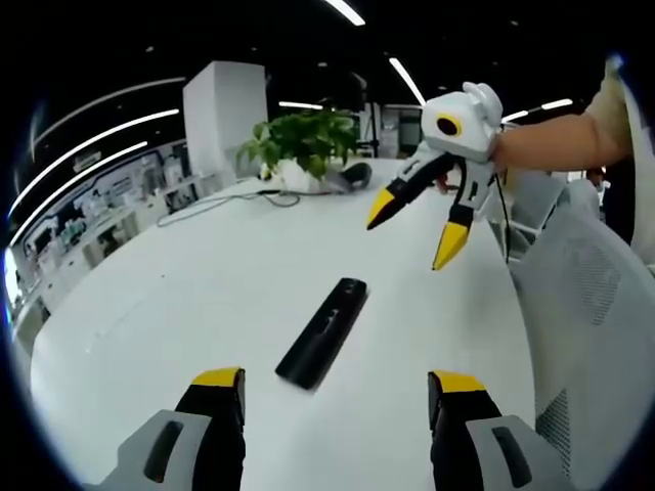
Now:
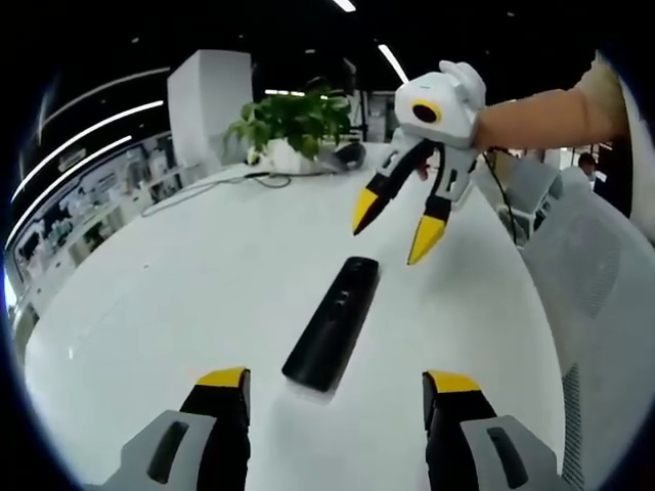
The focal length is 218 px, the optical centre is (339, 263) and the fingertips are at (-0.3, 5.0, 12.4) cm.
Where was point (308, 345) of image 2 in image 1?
[299, 351]
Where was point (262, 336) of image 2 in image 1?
[263, 342]
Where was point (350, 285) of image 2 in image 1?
[339, 304]
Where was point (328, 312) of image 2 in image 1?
[317, 326]
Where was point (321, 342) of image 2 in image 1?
[310, 349]
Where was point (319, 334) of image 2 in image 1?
[309, 342]
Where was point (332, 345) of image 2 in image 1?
[318, 353]
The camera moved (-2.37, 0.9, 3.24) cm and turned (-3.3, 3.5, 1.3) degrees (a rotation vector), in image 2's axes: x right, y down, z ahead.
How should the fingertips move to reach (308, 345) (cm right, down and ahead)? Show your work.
Match in image 1: (299, 351)
Lens distortion: too large to triangulate
Estimated depth ≈ 16.0 cm
Right of the camera ≈ -2.4 cm
Down from the camera ≈ 6.4 cm
From the fingertips = (right, down, depth) - fingertips = (-2.4, 6.4, 16.0) - (-0.3, 5.0, 12.4) = (-2.1, 1.4, 3.6) cm
Would the fingertips close on that exact spot? no
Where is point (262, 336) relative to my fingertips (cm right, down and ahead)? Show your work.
Match in image 1: (263, 342)
Lens distortion: too large to triangulate
Estimated depth ≈ 18.2 cm
Right of the camera ≈ -7.0 cm
Down from the camera ≈ 6.6 cm
From the fingertips = (right, down, depth) - fingertips = (-7.0, 6.6, 18.2) - (-0.3, 5.0, 12.4) = (-6.7, 1.6, 5.8) cm
Would the fingertips close on that exact spot? no
